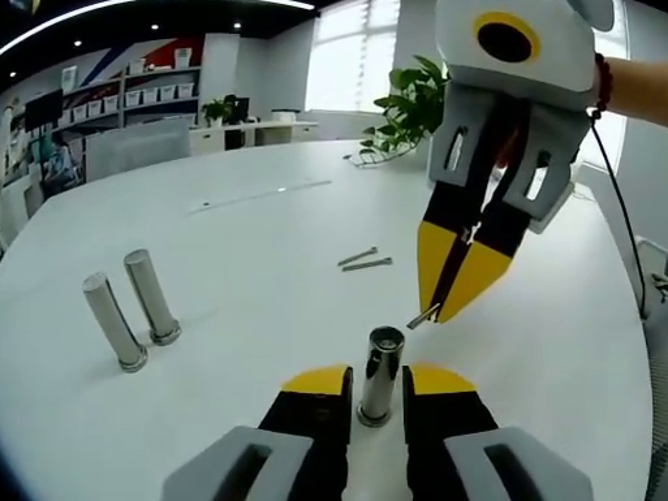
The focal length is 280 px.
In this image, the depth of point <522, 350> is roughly 6 inches.
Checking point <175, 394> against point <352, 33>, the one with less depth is point <175, 394>.
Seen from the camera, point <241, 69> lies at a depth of 168 inches.
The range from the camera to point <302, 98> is 155 inches.
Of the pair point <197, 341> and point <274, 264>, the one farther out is point <274, 264>.
